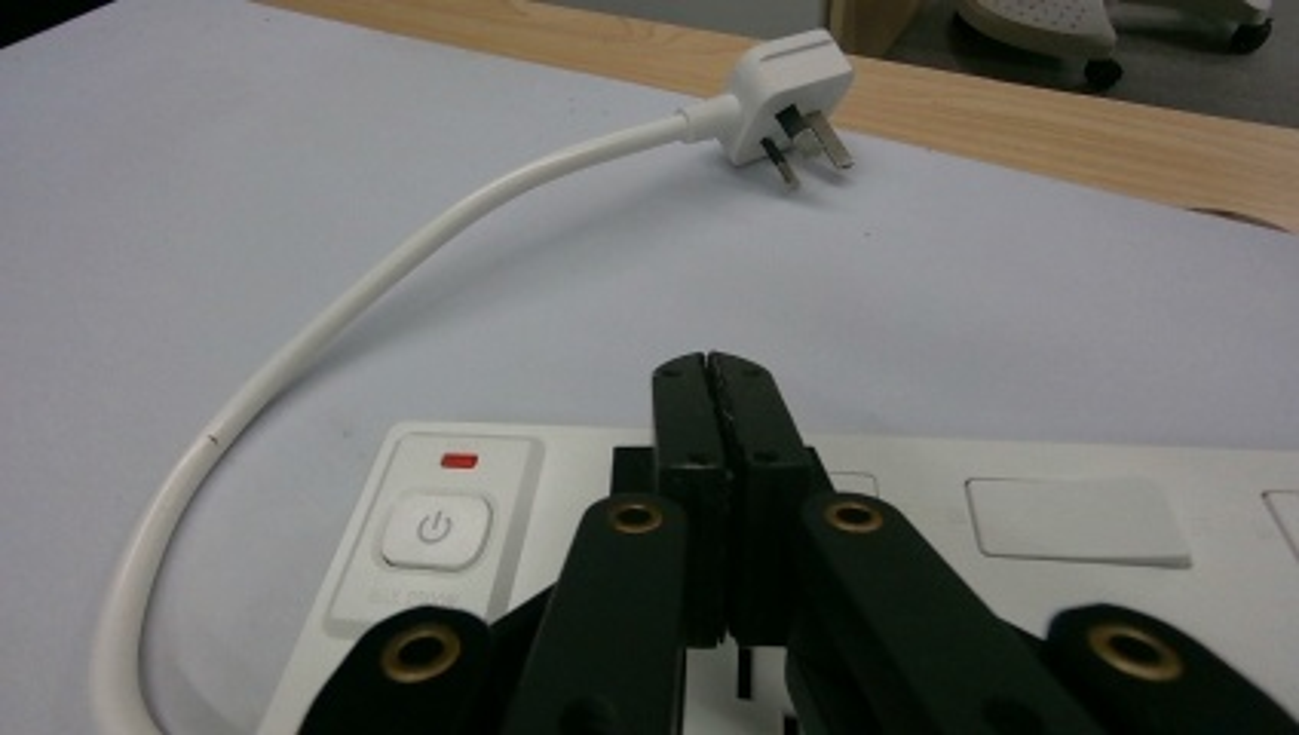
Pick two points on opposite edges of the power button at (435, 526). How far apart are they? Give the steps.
Actual size ≈ 1.3 cm
Edge pixels: (432, 567), (438, 493)
Size in the image = √((438 − 432)² + (567 − 493)²) = 74 px
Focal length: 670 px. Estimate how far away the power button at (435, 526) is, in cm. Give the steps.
Distance = focal length × actual size / size in the image = 670 × 1.3 / 74 = 11.8 cm
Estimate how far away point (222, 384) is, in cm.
17.6
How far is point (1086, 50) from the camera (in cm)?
134.8
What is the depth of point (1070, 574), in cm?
9.8
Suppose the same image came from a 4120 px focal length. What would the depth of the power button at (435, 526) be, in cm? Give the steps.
Distance = focal length × actual size / size in the image = 4120 × 1.3 / 74 = 72.4 cm
